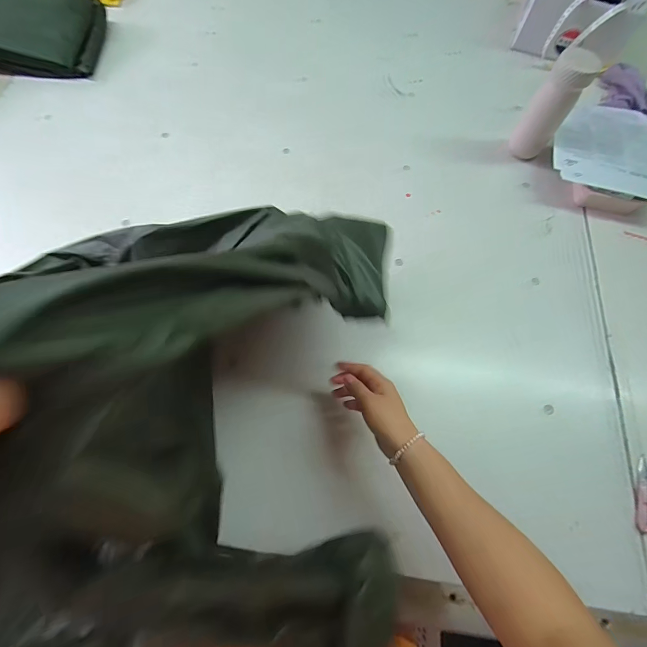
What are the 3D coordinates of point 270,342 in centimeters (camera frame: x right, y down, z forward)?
(-7.9, 2.8, 52.9)

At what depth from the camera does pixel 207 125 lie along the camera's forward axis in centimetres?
72.8

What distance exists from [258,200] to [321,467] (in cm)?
48.5

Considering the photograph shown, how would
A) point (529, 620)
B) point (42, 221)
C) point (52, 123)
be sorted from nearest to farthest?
1. point (529, 620)
2. point (42, 221)
3. point (52, 123)

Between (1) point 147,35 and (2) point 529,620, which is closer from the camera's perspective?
(2) point 529,620

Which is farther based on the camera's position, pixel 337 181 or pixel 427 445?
pixel 337 181

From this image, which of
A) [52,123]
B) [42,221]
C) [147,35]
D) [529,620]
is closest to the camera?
[529,620]

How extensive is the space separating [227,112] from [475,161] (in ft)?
1.727

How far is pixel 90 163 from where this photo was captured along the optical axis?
2.181 feet

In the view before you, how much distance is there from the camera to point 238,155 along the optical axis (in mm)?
707

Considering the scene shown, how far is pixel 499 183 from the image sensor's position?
0.715 meters

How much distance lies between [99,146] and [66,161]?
0.065 metres

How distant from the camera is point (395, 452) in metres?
0.394

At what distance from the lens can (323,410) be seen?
514mm

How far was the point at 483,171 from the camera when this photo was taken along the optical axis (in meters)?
0.722

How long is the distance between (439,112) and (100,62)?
740 mm

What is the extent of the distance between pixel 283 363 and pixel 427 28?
94.3cm

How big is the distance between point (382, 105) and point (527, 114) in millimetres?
283

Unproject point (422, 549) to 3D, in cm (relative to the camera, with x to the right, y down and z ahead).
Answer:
(12.8, 29.1, 45.5)

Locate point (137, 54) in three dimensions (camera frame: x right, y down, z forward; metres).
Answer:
(-0.415, -0.601, 0.789)

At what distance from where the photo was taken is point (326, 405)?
0.513m

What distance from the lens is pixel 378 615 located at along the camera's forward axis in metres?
0.326

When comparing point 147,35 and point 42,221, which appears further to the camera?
point 147,35
